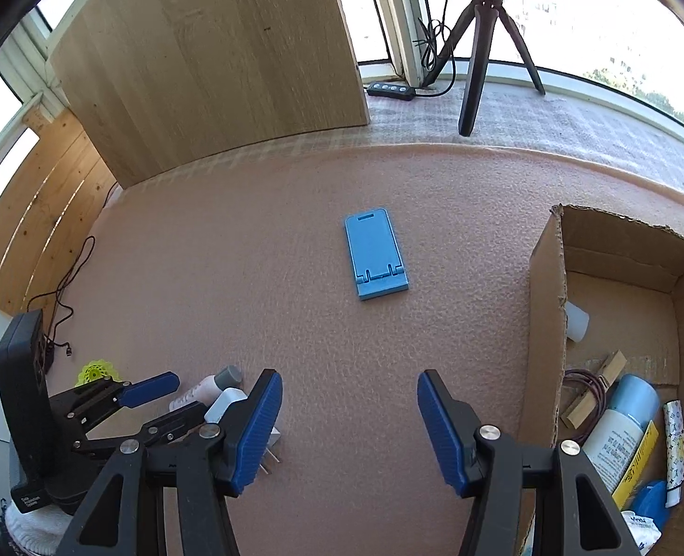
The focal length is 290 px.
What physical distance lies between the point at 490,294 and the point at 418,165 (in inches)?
5.57

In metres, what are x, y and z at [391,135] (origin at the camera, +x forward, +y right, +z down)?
(0.290, 0.053, -0.158)

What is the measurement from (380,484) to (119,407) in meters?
0.206

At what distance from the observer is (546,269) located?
133 mm

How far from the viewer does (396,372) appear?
0.175 meters

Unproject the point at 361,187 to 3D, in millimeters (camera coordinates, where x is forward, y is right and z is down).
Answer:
(258, 17, -83)

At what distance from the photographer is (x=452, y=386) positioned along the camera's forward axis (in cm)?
16.1

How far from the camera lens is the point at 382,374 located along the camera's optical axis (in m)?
0.177

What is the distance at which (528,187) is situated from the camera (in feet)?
0.687

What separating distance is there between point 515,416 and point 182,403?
241mm

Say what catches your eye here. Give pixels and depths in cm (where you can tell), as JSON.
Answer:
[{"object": "bottle", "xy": [207, 386], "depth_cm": 18.9}, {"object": "clothespin", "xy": [593, 397]}, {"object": "tripod", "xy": [483, 46]}, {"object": "blue phone stand", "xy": [375, 255], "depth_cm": 21.4}, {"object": "wooden panel", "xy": [217, 65]}, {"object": "open cardboard box", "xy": [546, 322], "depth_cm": 12.3}]

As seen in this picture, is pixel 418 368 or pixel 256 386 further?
pixel 418 368

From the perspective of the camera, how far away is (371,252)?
21.7 cm

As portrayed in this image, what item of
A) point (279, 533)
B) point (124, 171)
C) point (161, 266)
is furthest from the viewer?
point (124, 171)

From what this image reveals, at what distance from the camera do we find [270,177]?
0.307 meters

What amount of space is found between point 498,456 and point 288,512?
163 millimetres

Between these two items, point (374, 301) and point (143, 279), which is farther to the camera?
point (143, 279)

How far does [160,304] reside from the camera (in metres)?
0.270
